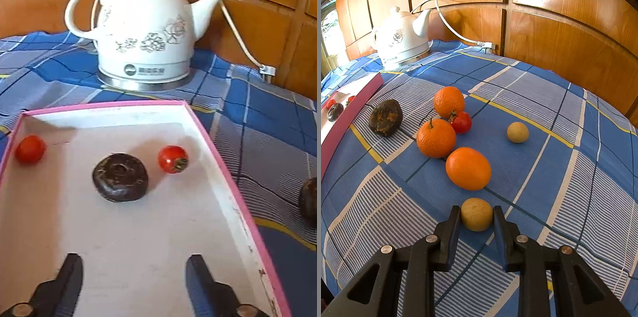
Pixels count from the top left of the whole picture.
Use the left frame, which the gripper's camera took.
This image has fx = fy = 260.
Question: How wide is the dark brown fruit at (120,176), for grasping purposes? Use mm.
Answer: ~43 millimetres

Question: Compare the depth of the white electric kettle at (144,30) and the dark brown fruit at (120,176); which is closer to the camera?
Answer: the dark brown fruit

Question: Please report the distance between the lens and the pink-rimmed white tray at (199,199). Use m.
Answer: ~0.221 metres

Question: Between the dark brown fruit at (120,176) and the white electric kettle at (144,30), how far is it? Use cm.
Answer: ~21.9 centimetres

